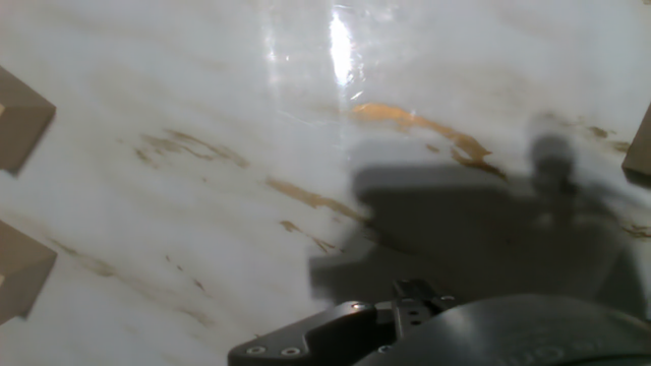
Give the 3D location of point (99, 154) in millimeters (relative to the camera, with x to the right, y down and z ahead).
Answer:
(-156, -21, 310)

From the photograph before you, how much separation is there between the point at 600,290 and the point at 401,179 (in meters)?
0.15

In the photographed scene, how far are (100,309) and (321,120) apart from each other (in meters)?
0.21

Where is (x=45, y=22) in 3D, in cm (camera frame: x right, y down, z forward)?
(-18.5, -10.5, 29.8)

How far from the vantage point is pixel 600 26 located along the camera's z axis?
11.10 inches

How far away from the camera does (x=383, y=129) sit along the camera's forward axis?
0.980ft

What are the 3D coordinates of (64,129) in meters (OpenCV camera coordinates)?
(-0.178, -0.037, 0.308)

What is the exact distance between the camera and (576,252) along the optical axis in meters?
0.31

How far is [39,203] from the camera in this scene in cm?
31.7

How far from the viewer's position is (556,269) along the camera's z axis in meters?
0.31

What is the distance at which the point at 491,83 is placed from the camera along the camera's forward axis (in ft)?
0.95

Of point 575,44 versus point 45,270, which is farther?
point 45,270

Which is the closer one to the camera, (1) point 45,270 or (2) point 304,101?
(2) point 304,101

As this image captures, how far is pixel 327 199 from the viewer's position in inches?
12.11

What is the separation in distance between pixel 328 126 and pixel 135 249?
0.16 m

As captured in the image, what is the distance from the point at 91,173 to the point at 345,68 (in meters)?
0.18

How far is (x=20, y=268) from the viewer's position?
0.29 metres

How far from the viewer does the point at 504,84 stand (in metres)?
0.29

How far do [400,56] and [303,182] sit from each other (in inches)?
4.02

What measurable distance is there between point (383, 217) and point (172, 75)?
0.547 feet

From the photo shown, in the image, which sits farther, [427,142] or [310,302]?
[310,302]
